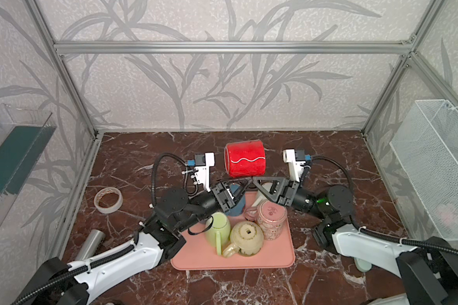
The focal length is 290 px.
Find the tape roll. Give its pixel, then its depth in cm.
(114, 208), 98.4 cm
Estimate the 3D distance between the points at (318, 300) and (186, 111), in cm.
82.8
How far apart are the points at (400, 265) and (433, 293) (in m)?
0.053
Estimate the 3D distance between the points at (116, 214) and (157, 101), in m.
0.472
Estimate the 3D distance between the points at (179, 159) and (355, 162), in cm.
78.7
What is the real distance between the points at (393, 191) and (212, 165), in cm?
81.6
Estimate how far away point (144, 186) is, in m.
1.065
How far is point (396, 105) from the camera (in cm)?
109.8
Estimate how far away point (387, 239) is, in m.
0.536
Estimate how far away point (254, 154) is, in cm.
67.7
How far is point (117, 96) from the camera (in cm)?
114.6
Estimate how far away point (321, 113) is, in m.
1.233
